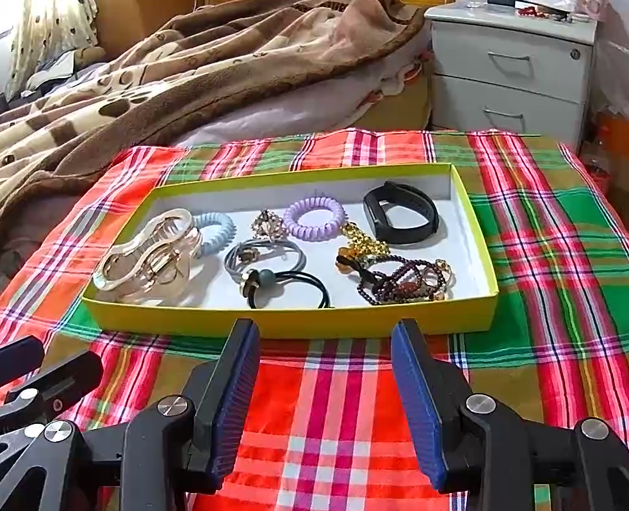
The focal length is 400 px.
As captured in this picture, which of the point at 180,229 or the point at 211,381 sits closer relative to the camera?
the point at 211,381

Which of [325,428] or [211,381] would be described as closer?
[211,381]

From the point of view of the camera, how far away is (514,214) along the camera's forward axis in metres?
0.297

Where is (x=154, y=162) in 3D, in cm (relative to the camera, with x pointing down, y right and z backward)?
(-11.4, -20.3, -46.0)

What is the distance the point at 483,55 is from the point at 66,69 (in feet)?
7.386

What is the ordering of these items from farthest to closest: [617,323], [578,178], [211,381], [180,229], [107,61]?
[107,61]
[578,178]
[180,229]
[617,323]
[211,381]

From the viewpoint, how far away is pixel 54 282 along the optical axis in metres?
0.318

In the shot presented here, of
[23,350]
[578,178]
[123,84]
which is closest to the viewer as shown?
[23,350]

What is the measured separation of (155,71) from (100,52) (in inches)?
57.54

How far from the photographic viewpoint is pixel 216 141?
0.605 meters

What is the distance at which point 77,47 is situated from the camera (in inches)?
76.48

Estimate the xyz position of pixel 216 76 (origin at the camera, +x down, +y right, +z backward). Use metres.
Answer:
(-0.323, -0.181, -0.650)

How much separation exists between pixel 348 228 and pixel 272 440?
176 millimetres

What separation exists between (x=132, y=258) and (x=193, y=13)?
4.599 ft

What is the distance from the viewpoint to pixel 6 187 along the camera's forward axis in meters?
0.586

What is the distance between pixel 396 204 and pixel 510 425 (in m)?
0.275

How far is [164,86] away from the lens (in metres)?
0.850

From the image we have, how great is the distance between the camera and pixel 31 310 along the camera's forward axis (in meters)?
0.291

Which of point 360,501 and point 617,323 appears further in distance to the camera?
point 617,323

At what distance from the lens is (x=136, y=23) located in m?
1.628

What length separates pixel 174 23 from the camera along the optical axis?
4.109ft

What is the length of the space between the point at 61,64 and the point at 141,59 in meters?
1.234

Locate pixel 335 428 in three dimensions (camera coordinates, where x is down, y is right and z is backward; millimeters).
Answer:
(92, 11, -196)
